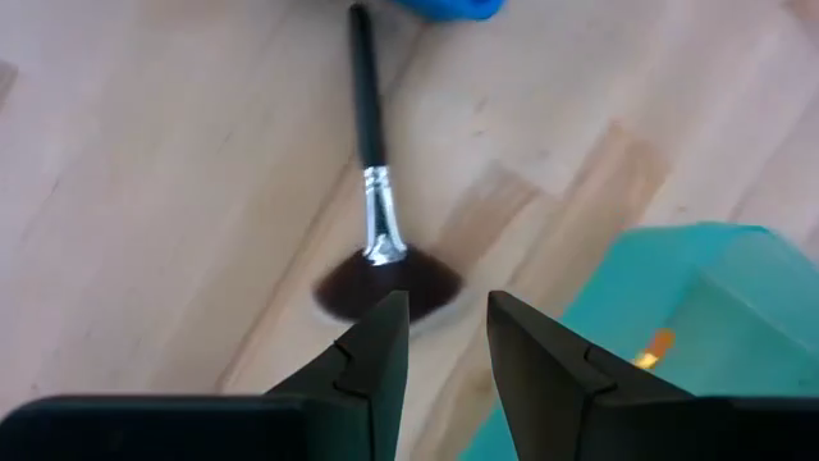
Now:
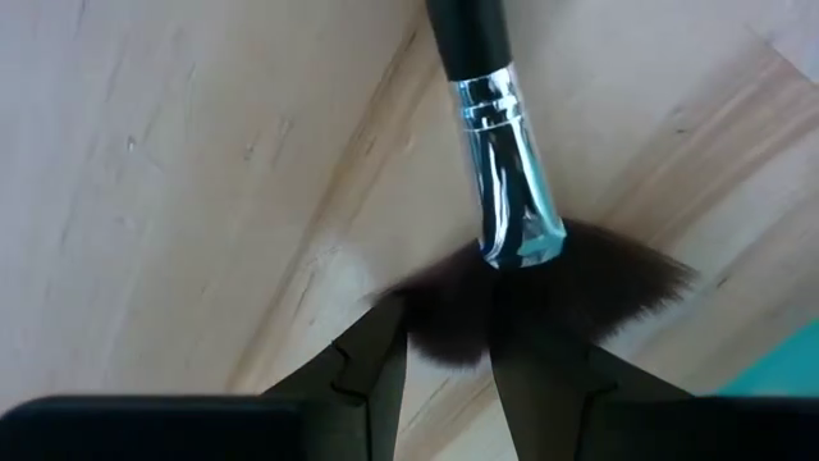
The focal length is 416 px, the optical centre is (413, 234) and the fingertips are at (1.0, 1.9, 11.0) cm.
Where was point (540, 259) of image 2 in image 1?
[390, 259]
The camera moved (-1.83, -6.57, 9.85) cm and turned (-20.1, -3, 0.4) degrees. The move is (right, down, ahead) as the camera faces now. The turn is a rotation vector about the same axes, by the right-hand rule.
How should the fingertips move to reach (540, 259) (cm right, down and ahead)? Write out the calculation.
Match in image 1: (390, 259)
Lens distortion: small
Corrected for the turn = (390, 259) rotated by (20.1, 3, -0.4) degrees = (411, 110)
Shift in y = 110 - 259 = -149 px
Pixels from centre = 110 - 234 = -124 px
Depth = (focal length × move down - pixels from centre × move ahead) / shift = (416 × (-6.57) - (-124) × 9.85) / (-149) = (-2733.12 - (-1221.4)) / (-149) = -1511.72 / (-149) = 10.1 cm
Right of the camera = (x - centre x) × depth / focal length = (540 - 413) × 10.1 / 416 = 3.1 cm
Down from the camera = (y - centre y) × depth / focal length = (259 - 234) × 10.1 / 416 = 0.6 cm
Offset = (right, down, depth) - fingertips = (3.1, 0.6, 10.1) - (1.0, 1.9, 11.0) = (2.1, -1.3, -0.9) cm
Is that point where the fingertips would close? maybe
